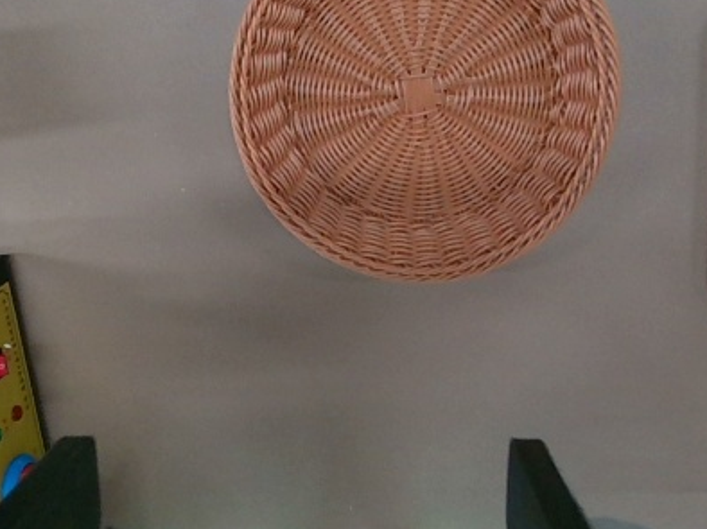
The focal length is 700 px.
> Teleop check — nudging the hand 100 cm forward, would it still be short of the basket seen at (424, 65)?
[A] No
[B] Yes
[A]
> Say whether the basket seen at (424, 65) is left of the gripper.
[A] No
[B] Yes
[A]
